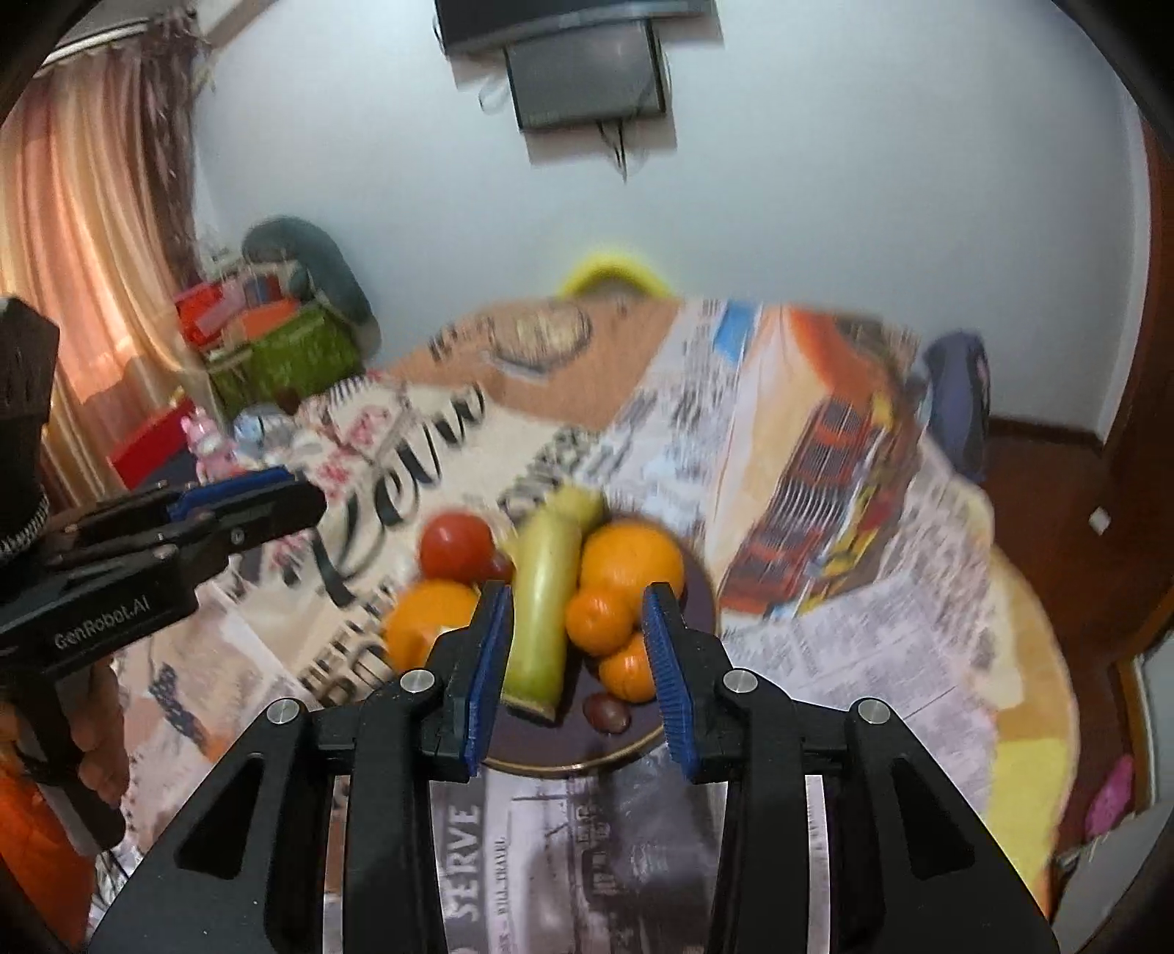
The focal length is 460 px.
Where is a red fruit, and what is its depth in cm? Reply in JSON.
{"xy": [457, 544], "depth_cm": 25.9}
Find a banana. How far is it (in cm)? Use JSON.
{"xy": [544, 609], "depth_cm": 22.8}
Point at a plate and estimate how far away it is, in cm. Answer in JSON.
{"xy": [645, 740], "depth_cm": 19.3}
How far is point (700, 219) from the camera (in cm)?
105.6
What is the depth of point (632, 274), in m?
1.183
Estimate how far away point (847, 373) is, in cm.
40.2
